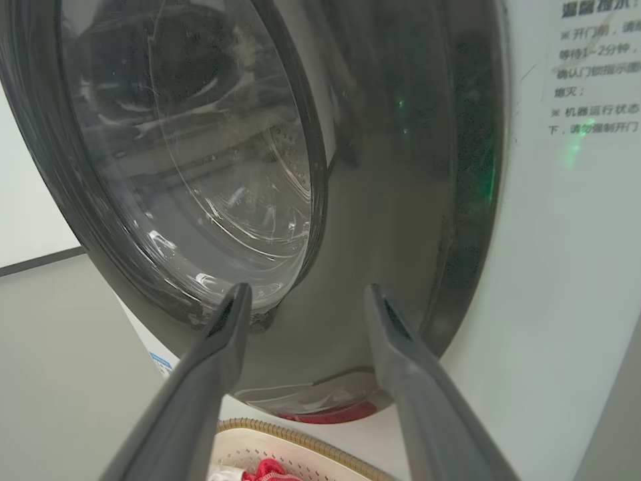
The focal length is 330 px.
Q: So how far away from us is the spot at (130, 379) in this picture? (in inches) No need to be exact.
A: about 27 in
Q: Which of the spot at (607, 115) or the spot at (579, 235) is the shorter distance from the camera?
A: the spot at (607, 115)
Q: How far off is the spot at (579, 235) from the spot at (63, 434)? (in inches) No need to be exact.
A: about 32 in
